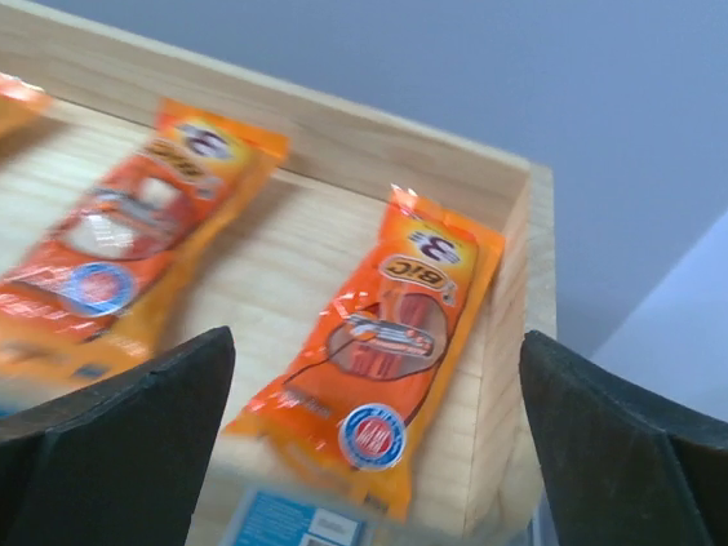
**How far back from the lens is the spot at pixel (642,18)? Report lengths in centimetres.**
I'd estimate 38.8 centimetres.

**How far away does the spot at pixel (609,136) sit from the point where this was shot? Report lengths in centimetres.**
Its depth is about 45.7 centimetres.

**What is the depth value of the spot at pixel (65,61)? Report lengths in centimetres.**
31.7 centimetres, roughly.

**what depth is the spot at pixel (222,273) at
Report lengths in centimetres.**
Estimated at 26.4 centimetres.

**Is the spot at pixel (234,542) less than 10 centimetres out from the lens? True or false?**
false

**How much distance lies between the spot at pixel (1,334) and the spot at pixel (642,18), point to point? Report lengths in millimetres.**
Somewhere around 463 millimetres.

